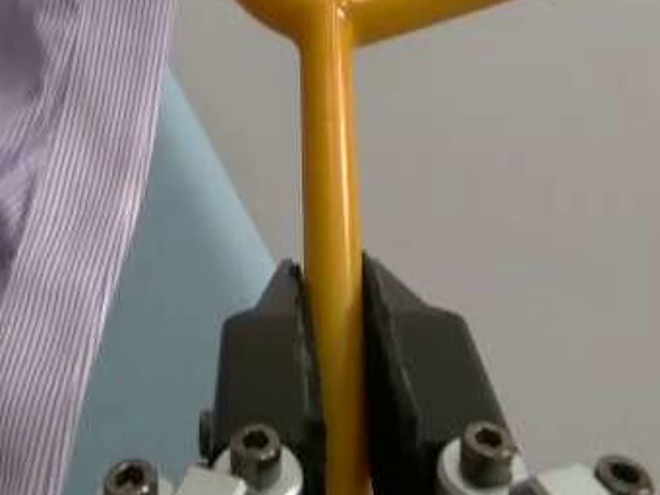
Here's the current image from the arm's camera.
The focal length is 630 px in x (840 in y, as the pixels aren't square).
Operator: Between pixel 614,374 and pixel 173,312, how far is it? Give it in cm.
Robot: 47.5 centimetres
Operator: I'm wondering how far pixel 659,184 is from pixel 444,97. Give it in cm.
Robot: 23.8 centimetres
Operator: What's the distance to pixel 246,93 from the camera position? Give it in cm.
Robot: 81.0 centimetres
Operator: Taking pixel 318,86 as the reference, how far behind it is pixel 659,184 in depth? Give it in cm.
Robot: 56.6 centimetres
Operator: Can you tell me which is farther away, pixel 173,312 or pixel 444,97?
Robot: pixel 444,97
Operator: Please report the distance between the lens and pixel 451,190. Give it in cm.
Robot: 75.8 centimetres
Operator: What's the 3D distance pixel 318,86 to pixel 451,190? Give it in cm.
Robot: 63.3 centimetres
